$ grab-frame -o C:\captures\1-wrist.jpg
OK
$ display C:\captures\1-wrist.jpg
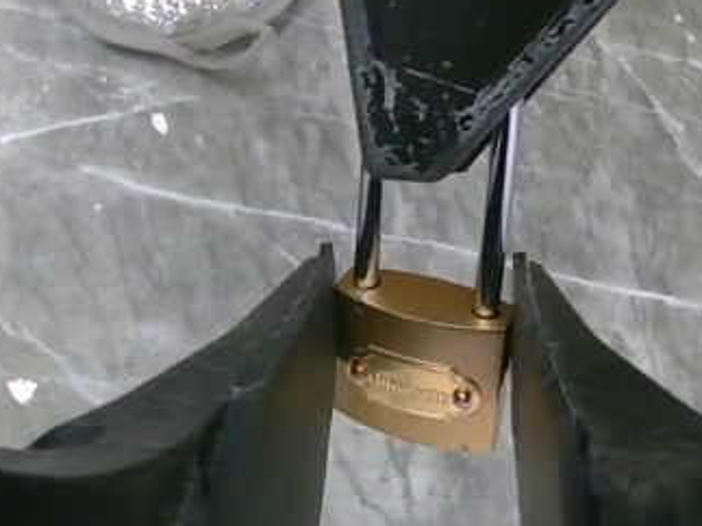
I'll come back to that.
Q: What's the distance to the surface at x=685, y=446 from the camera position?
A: 0.072 m
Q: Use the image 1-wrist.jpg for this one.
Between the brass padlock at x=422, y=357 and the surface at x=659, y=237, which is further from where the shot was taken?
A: The surface at x=659, y=237
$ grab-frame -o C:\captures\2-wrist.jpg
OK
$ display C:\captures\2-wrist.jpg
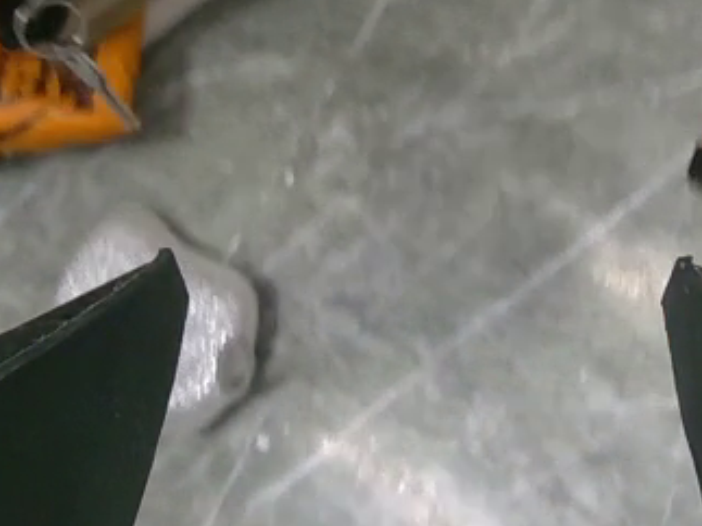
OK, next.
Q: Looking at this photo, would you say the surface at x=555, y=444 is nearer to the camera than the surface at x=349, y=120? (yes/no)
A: Yes
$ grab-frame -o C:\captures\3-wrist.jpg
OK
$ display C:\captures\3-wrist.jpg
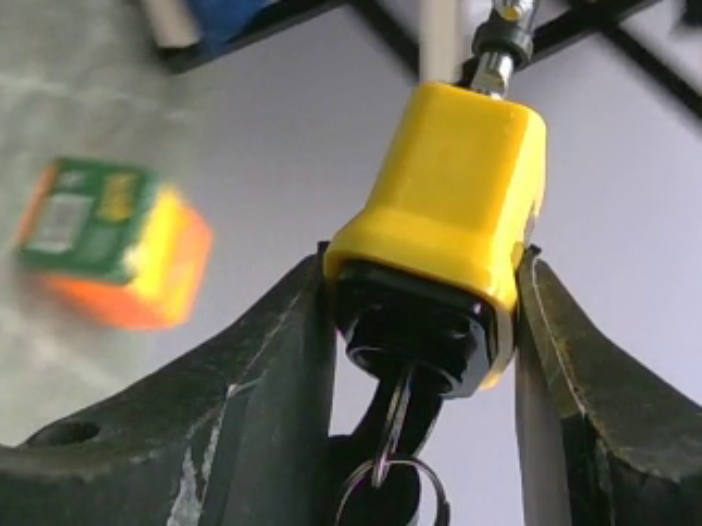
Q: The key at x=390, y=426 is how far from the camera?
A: 0.131 m
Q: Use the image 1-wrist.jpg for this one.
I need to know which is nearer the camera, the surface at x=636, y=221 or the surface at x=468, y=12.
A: The surface at x=468, y=12
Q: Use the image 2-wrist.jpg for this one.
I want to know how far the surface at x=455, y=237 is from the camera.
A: 0.423 m
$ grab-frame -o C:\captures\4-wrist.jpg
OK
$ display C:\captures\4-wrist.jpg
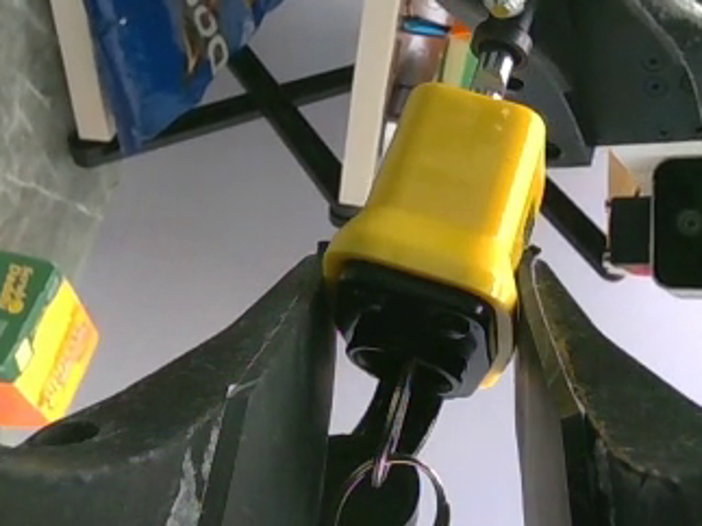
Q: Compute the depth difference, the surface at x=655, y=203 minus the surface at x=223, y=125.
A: -0.464 m
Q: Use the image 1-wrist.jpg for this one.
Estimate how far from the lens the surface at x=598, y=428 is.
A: 0.077 m
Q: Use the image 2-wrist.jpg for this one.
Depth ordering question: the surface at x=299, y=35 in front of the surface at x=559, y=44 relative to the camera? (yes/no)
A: No
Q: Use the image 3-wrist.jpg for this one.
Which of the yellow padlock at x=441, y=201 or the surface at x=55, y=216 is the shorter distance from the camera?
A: The yellow padlock at x=441, y=201
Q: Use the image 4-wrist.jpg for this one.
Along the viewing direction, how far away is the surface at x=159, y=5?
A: 0.585 m
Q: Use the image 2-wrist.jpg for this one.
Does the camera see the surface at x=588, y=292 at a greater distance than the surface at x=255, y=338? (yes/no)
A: No
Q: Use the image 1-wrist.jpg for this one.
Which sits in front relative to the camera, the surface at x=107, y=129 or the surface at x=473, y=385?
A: The surface at x=473, y=385
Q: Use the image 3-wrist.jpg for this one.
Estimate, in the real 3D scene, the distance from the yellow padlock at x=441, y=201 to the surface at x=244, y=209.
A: 0.652 m
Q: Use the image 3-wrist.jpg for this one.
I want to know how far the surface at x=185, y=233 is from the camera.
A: 0.614 m
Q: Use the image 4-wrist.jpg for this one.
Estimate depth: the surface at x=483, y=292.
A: 0.119 m
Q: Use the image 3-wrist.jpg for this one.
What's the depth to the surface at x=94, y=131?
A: 0.602 m
